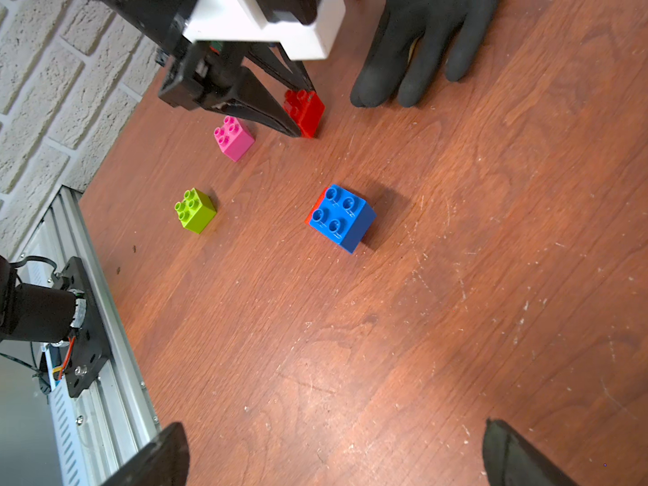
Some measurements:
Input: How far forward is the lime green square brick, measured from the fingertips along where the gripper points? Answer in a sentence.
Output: Depth-wise, along the approach, the lime green square brick lies in front of the fingers by 23.8 centimetres.
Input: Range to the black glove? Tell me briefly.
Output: The black glove sits 22.7 centimetres from the camera.
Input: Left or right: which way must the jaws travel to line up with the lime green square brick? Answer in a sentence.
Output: Relative to my fingers, the lime green square brick is on my left.
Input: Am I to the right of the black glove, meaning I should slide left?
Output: no
